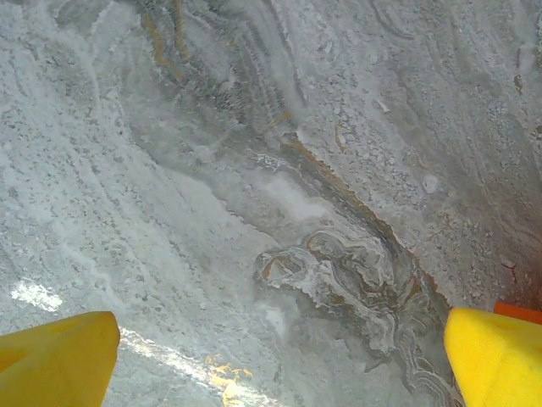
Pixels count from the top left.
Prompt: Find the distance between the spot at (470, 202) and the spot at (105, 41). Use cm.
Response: 21.0

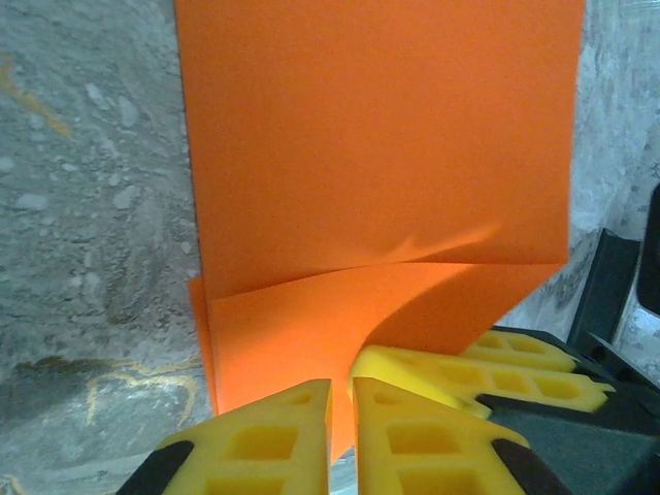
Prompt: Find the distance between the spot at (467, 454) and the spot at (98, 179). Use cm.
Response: 8.2

